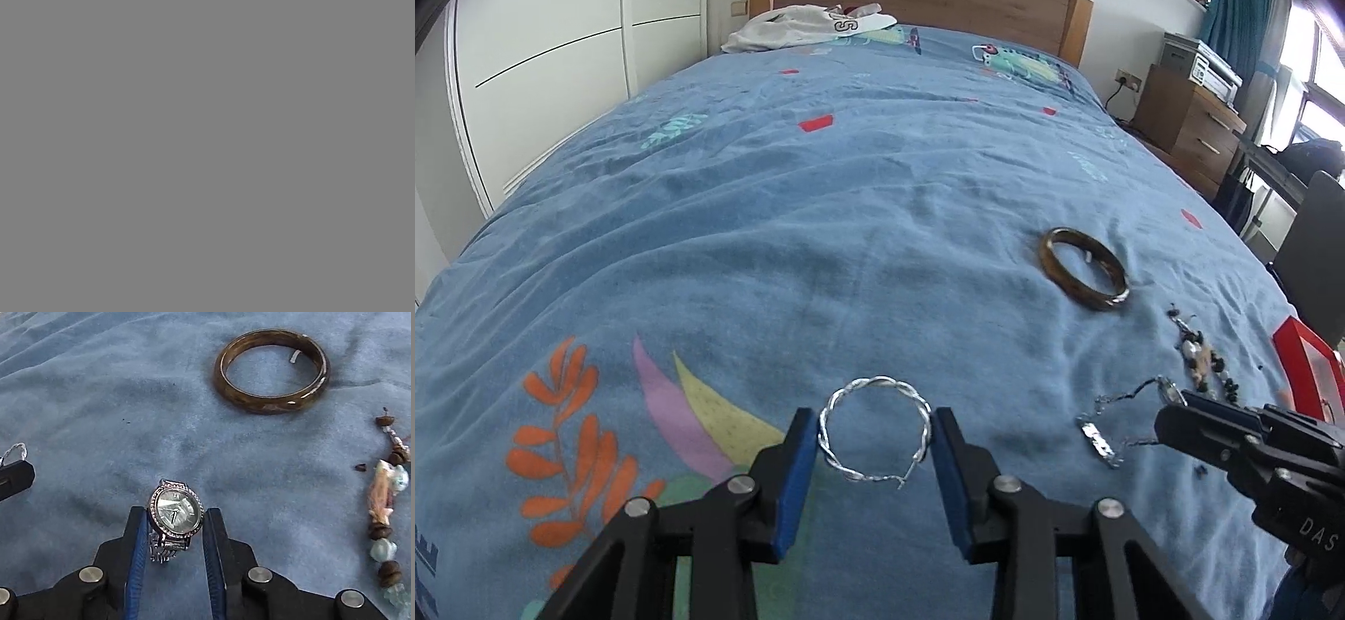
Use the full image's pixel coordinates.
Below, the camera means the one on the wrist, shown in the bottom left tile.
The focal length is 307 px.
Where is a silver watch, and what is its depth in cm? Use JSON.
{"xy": [176, 513], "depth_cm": 11.5}
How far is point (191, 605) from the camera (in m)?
0.12
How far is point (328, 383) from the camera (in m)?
0.17
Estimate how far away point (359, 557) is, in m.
0.11
